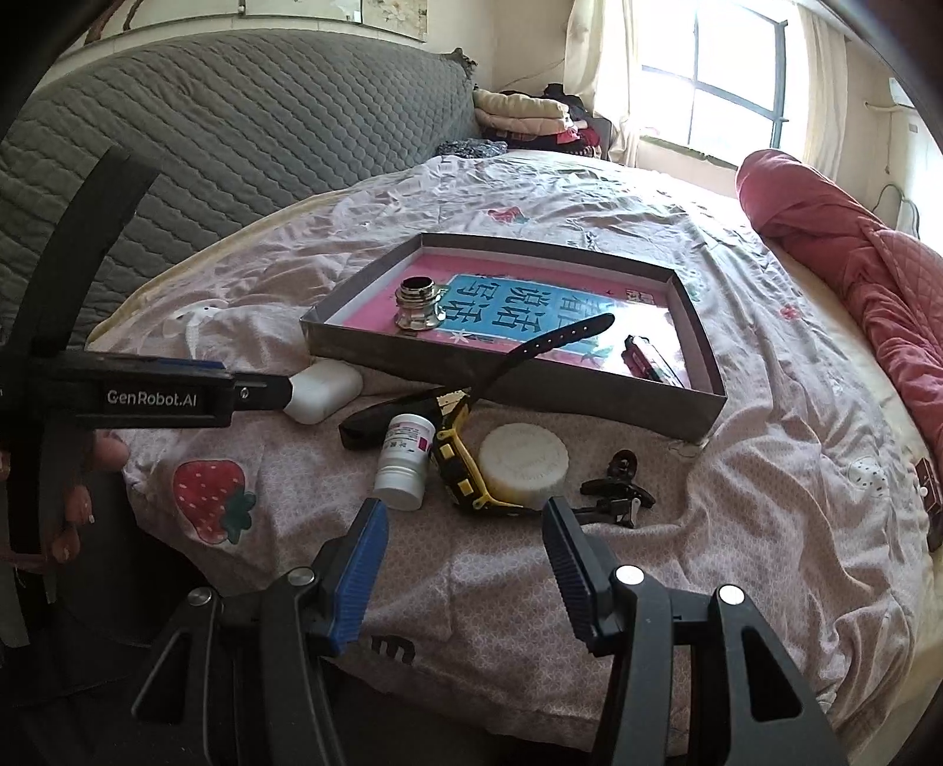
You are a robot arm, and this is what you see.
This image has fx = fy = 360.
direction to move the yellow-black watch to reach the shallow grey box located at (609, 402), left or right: right
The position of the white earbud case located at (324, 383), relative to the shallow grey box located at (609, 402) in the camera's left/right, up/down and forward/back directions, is 17.9 cm to the left, 1.3 cm up and 1.9 cm forward.
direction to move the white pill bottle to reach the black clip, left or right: right
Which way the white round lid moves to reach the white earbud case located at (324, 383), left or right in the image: left.
